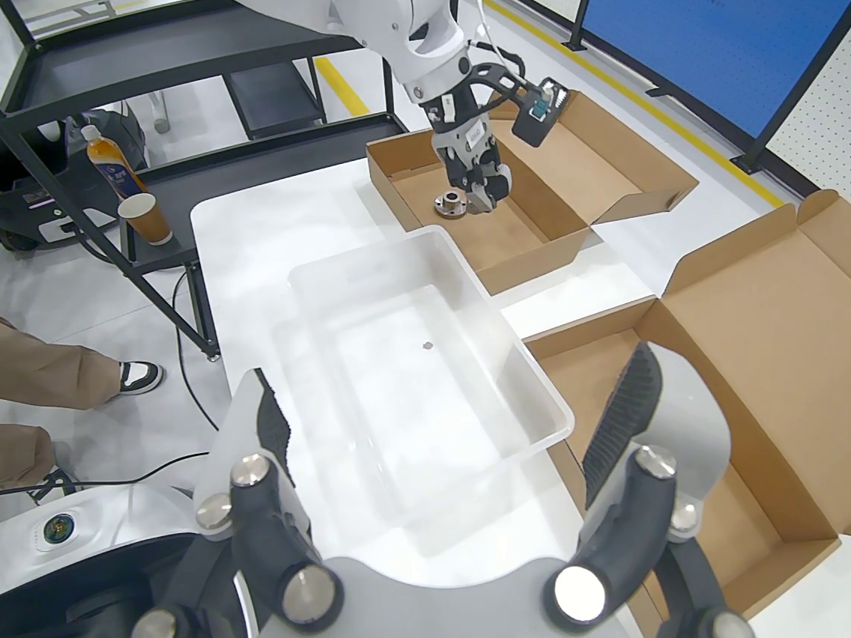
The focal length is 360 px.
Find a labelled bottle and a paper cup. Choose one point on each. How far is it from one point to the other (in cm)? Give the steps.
Labelled bottle: pixel (103, 152), depth ≈ 72.2 cm
Paper cup: pixel (140, 210), depth ≈ 73.5 cm
Difference across the image ≈ 15.2 cm
Depth difference = 73.5 − 72.2 = 1.3 cm
Total distance = √(difference across the image² + depth difference²) = √(15.2² + 1.3²) = 15.3 cm
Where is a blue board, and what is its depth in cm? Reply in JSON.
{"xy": [730, 18], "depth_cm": 149.4}
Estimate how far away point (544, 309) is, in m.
0.51
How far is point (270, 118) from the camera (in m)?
1.60
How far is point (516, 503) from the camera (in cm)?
38.1
